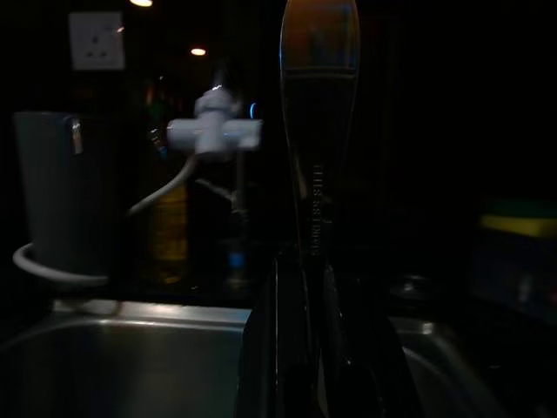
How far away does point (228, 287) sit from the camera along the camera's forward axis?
48.8cm

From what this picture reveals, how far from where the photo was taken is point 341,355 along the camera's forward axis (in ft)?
0.22

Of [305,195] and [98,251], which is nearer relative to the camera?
[305,195]

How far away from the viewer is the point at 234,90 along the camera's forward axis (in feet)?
1.08

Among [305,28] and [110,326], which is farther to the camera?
[110,326]

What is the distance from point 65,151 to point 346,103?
0.45 metres

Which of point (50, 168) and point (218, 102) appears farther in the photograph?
point (50, 168)

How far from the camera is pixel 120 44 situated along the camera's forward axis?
508 mm

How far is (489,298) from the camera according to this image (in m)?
0.46

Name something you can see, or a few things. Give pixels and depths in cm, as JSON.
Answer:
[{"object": "dark metal utensil", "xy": [317, 156], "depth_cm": 8.4}]

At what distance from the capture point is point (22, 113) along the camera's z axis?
43.4 cm

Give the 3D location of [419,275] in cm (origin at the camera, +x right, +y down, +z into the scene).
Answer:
(20.6, 10.9, 50.4)

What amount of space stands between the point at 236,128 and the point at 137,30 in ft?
1.06

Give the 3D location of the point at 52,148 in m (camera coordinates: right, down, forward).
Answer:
(-0.281, -0.065, 0.430)

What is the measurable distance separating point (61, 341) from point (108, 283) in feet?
0.29

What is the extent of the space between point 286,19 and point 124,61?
1.658 ft

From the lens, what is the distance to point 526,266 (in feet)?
1.41

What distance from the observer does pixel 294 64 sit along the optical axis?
8.7 cm
